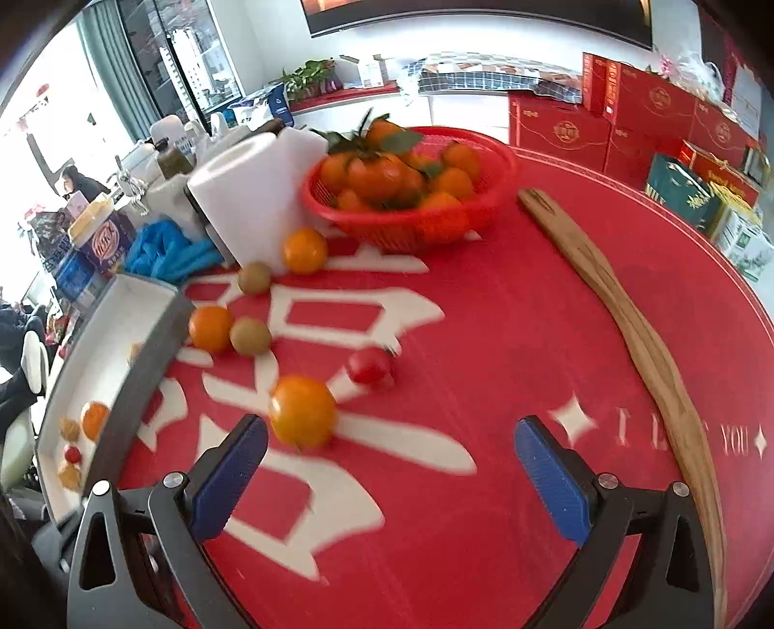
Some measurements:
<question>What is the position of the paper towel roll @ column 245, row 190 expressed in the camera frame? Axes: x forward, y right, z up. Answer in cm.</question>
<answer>17.0, -9.7, 9.5</answer>
